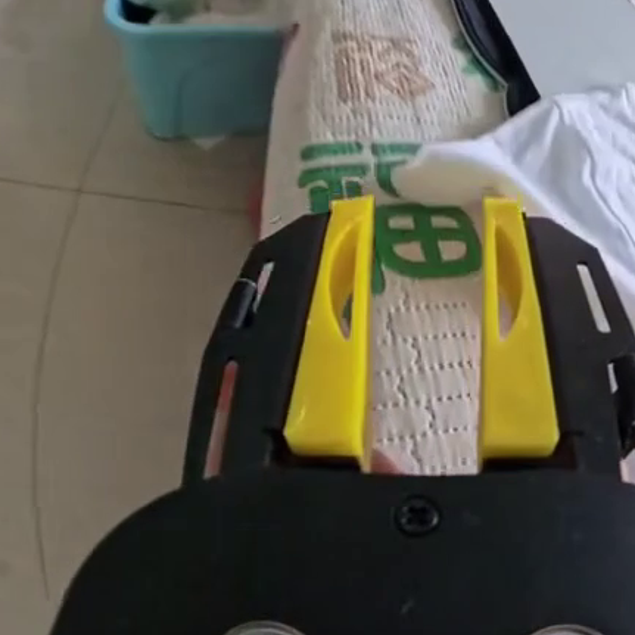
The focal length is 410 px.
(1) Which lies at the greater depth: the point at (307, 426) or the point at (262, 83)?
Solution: The point at (262, 83).
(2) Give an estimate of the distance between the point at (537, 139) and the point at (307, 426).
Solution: 23.9 cm.
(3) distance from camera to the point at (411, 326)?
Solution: 18.8 cm.
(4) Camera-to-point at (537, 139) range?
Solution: 21.9 cm.
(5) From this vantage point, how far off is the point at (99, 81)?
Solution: 72.4 cm.
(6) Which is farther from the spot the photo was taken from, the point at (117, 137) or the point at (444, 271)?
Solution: The point at (117, 137).
